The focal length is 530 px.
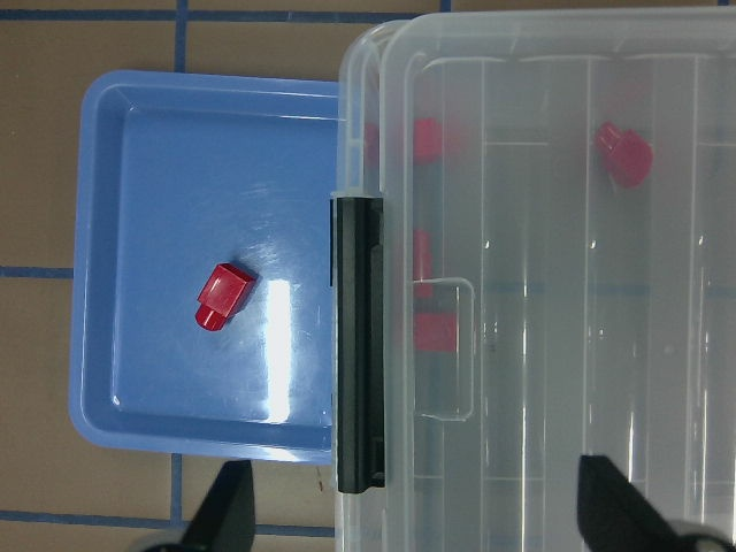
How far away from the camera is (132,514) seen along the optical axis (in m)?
0.50

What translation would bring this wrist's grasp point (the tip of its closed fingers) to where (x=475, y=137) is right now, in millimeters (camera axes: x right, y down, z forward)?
(54, -146, 177)

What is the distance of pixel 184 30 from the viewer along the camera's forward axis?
1.570 feet

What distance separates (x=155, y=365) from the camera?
1.611ft

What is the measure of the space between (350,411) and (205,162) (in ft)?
0.94

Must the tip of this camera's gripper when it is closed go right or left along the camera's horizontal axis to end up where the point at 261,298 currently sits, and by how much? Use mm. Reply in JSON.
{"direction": "left", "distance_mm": 112}

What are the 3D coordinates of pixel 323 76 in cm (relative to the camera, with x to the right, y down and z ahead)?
(-4.2, -18.0, 47.6)

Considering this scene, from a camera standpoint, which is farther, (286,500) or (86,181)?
(286,500)

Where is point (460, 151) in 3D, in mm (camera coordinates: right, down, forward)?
(56, -80, 336)

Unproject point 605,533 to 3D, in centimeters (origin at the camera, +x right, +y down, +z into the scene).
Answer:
(5.7, 6.1, 12.8)

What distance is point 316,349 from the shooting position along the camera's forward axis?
484 mm

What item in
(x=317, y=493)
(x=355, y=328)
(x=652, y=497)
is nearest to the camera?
(x=355, y=328)

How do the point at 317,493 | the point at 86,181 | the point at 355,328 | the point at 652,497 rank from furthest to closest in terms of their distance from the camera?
the point at 317,493 → the point at 86,181 → the point at 652,497 → the point at 355,328

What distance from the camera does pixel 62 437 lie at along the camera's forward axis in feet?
1.64

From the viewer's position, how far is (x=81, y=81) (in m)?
0.48

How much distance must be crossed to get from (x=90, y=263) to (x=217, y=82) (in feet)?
0.63

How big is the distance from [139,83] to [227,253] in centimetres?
16.1

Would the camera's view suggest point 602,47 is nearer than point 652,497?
Yes

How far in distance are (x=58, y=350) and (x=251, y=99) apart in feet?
0.96

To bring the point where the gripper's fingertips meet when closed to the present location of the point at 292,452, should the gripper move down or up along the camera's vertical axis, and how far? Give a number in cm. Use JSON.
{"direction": "down", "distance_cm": 9.4}

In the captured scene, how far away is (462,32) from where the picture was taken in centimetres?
30.4

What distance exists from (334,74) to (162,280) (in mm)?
242

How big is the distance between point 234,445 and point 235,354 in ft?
0.26

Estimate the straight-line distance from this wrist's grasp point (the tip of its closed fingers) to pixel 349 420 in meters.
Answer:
0.15

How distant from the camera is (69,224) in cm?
49.0

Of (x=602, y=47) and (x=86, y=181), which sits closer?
(x=602, y=47)

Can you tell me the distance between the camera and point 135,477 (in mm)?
499
